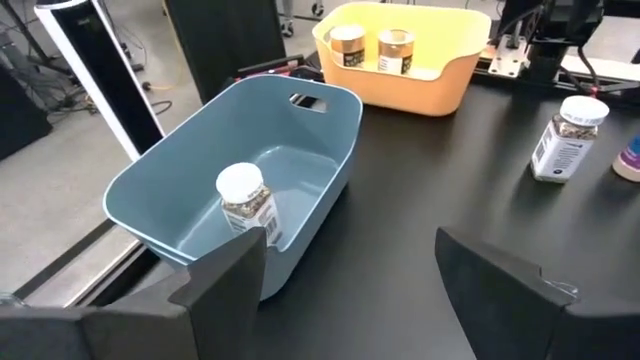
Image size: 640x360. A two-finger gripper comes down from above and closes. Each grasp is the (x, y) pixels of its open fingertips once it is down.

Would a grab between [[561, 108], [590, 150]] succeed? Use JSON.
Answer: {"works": true}

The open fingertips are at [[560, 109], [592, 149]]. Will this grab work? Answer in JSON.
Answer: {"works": true}

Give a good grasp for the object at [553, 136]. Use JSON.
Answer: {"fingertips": [[534, 124], [615, 140]]}

